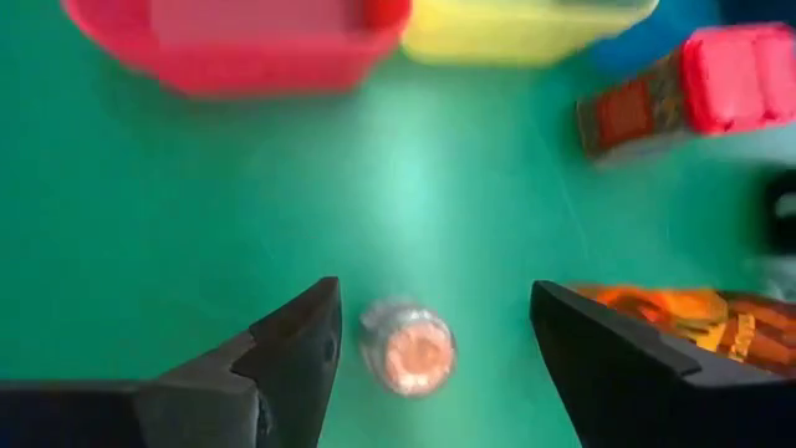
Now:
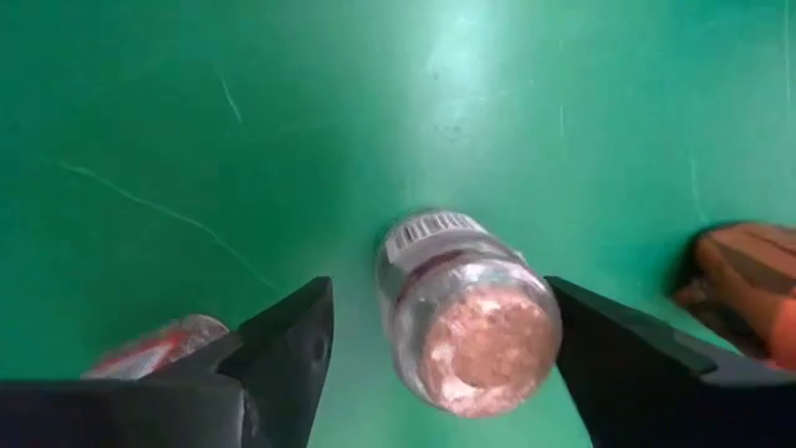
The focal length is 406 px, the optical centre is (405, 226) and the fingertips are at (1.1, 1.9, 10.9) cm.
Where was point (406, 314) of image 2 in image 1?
[376, 347]
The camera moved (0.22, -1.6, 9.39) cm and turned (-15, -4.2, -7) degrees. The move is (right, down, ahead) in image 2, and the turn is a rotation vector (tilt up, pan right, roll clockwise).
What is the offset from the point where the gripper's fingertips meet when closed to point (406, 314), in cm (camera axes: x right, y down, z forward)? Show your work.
Match in image 1: (376, 347)
Lens distortion: small
Corrected for the turn = (376, 347) rotated by (15, 4.2, 7) degrees = (399, 235)
Parallax in y = 235 - 314 = -79 px
Pixels from centre = 235 - 226 = 9 px
Depth = (focal length · move down - pixels from centre · move ahead) / parallax = (406 · (-1.6) - 9 · 9.39) / (-79) = (-649.6 - 84.51) / (-79) = -734.11 / (-79) = 9.3 cm
Right of the camera = (x - centre x) · depth / focal length = (406 - 405) · 9.3 / 406 = 0.0 cm
Down from the camera = (y - centre y) · depth / focal length = (314 - 226) · 9.3 / 406 = 2.0 cm
From the fingertips = (right, down, depth) - fingertips = (0.0, 2.0, 9.3) - (1.1, 1.9, 10.9) = (-1.1, 0.1, -1.6) cm
Between the fingers? yes
